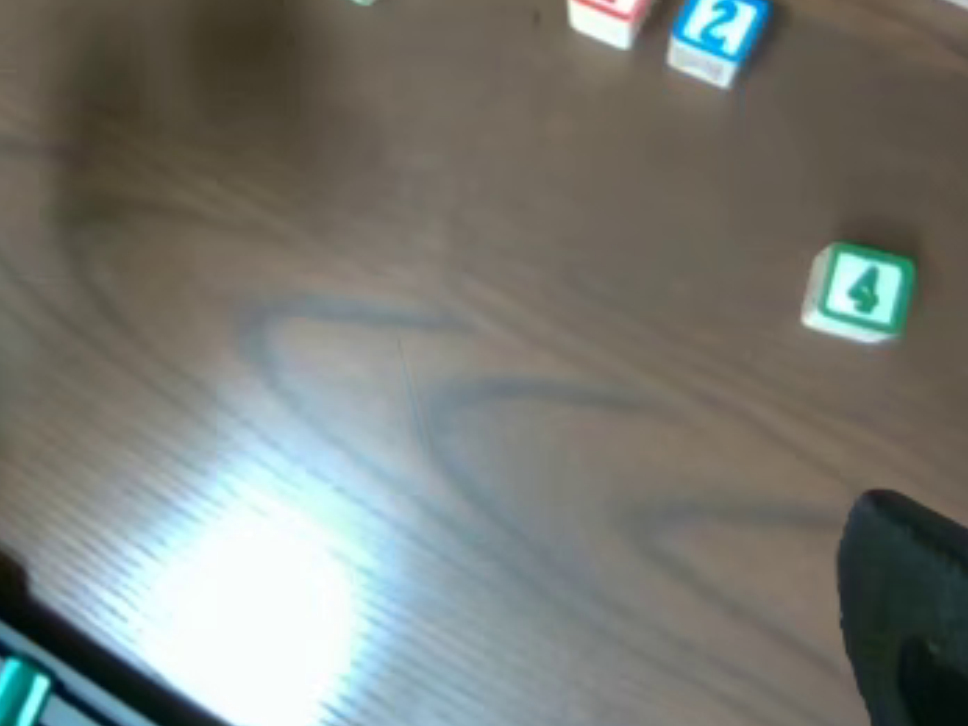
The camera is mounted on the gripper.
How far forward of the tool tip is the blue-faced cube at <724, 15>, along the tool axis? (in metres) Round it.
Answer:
Roughly 0.30 m ahead of the tips.
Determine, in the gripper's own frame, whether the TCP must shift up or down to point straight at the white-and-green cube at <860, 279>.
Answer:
Move down.
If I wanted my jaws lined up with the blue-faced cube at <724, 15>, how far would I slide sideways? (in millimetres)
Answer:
Something like 137 mm right.
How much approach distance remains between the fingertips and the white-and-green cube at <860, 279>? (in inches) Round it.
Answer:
About 9 in, forward only.
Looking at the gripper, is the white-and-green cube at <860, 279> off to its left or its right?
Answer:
It's right for the white-and-green cube at <860, 279>.
